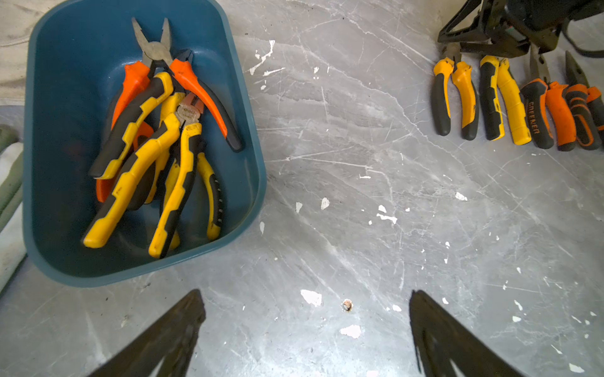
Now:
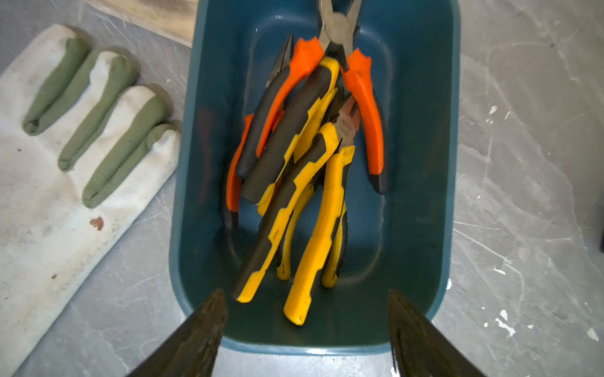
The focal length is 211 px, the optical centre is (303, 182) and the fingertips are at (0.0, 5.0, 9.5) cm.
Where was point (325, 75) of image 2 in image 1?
[158, 83]
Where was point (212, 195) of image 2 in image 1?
[78, 193]
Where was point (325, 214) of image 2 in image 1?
[177, 172]
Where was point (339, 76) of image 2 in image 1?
[174, 82]
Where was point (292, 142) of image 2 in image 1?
[129, 128]
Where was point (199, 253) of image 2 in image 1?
[66, 236]
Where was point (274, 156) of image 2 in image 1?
[114, 141]
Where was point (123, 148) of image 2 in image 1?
out of view
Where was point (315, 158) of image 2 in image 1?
[156, 136]
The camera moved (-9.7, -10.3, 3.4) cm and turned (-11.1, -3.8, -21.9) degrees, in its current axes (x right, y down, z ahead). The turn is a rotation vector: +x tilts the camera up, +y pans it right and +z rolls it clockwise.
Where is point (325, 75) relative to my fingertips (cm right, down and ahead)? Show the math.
In image 1: (158, 83)
Lens distortion: small
Corrected for the turn = (158, 83) rotated by (11.1, 3.8, 21.9) degrees = (218, -19)
Disparity in x = 218 - 325 = -107 px
Pixels from centre = 218 - 303 = -85 px
Depth = (focal length × move right - pixels from centre × move ahead) / disparity = (211 × (-9.7) - (-85) × 3.4) / (-107) = (-2046.7 - (-289)) / (-107) = -1757.7 / (-107) = 16.4 cm
Right of the camera ≈ 1.7 cm
Down from the camera ≈ -7.8 cm
Offset = (right, down, depth) - fingertips = (1.7, -7.8, 16.4) - (0.0, 5.0, 9.5) = (1.7, -12.8, 6.9) cm
Would the fingertips close on that exact spot? no
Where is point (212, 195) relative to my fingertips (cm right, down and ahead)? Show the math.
In image 1: (78, 193)
Lens distortion: small
Corrected for the turn = (78, 193) rotated by (11.1, 3.8, 21.9) degrees = (116, 72)
Disparity in y = 72 - 195 = -123 px
Pixels from centre = 72 - 182 = -110 px
Depth = (focal length × move down - pixels from centre × move ahead) / disparity = (211 × (-10.3) - (-110) × 3.4) / (-123) = (-2173.3 - (-374)) / (-123) = -1799.3 / (-123) = 14.6 cm
Right of the camera = (x - centre x) × depth / focal length = (212 - 303) × 14.6 / 211 = -6.3 cm
Down from the camera = (y - centre y) × depth / focal length = (195 - 182) × 14.6 / 211 = 0.9 cm
Offset = (right, down, depth) - fingertips = (-6.3, 0.9, 14.6) - (0.0, 5.0, 9.5) = (-6.3, -4.1, 5.1) cm
Would the fingertips close on that exact spot? no
